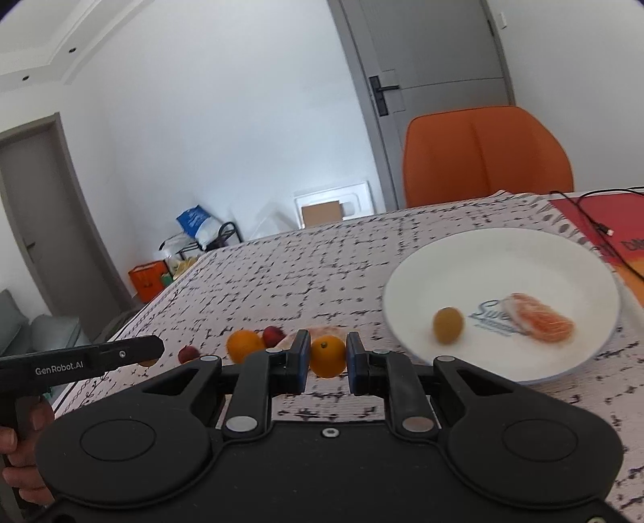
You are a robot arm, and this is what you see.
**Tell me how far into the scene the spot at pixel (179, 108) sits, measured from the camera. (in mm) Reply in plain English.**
From the lens, the spot at pixel (179, 108) is about 1659 millimetres away.

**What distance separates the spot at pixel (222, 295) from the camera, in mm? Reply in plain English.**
The camera sees the spot at pixel (222, 295) at a depth of 412 millimetres.

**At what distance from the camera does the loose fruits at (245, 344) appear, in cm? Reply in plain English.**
From where the picture was taken, the loose fruits at (245, 344) is about 25.1 centimetres away.

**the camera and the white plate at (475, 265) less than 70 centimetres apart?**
Yes.

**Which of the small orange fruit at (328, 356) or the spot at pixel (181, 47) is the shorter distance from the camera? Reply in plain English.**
In this photo, of the small orange fruit at (328, 356) and the spot at pixel (181, 47), the one closer to the camera is the small orange fruit at (328, 356).

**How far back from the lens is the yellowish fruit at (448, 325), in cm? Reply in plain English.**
Along the camera's viewing axis, the yellowish fruit at (448, 325) is 21.3 centimetres out.

